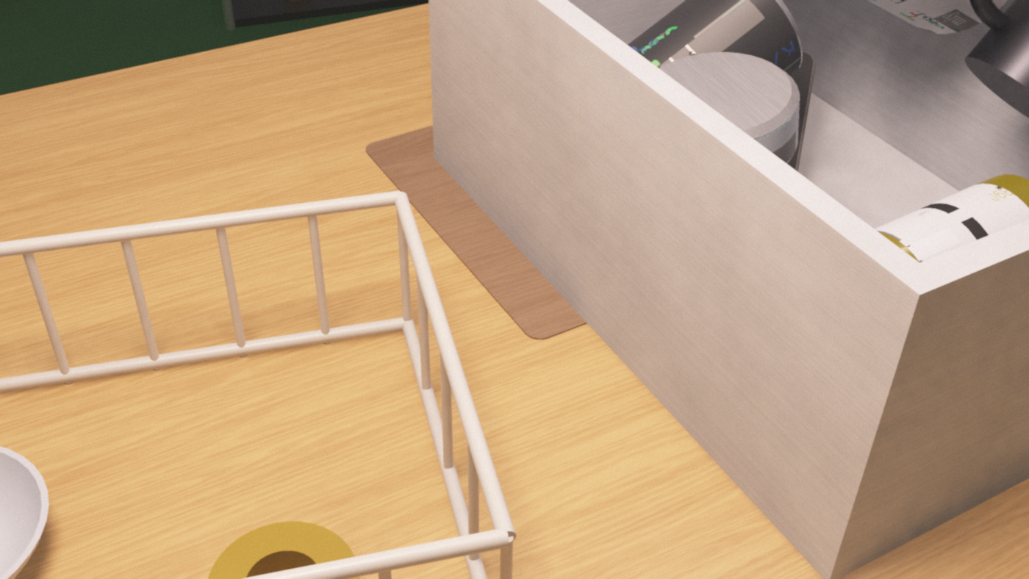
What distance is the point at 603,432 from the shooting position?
1.927 feet

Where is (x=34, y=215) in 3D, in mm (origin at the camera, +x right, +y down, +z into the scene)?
(-304, -47, 724)

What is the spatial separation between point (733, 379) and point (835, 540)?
0.085 m

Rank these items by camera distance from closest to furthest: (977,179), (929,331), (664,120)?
1. (929,331)
2. (664,120)
3. (977,179)

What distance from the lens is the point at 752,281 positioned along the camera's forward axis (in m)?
0.496

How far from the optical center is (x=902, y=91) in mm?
773

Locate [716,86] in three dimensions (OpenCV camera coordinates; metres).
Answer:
(0.105, -0.105, 0.592)

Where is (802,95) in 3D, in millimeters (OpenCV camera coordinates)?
(189, -127, 749)

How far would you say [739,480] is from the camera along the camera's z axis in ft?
1.825

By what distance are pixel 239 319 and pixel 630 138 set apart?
0.230m

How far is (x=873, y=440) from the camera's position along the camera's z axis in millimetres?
456

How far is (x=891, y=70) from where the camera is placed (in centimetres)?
77.6

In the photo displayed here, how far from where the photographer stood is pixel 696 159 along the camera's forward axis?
0.505 meters

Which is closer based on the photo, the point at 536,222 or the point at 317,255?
the point at 317,255

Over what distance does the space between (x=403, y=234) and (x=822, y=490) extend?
248 mm

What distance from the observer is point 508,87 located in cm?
64.8

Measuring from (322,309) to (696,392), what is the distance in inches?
8.08

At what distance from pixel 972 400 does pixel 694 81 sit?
218 mm

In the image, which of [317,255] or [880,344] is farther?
[317,255]

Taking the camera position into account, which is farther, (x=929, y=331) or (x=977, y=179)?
(x=977, y=179)

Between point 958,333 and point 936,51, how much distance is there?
357mm

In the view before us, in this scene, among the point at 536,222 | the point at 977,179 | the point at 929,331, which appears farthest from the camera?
the point at 977,179

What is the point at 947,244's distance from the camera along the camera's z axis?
521mm
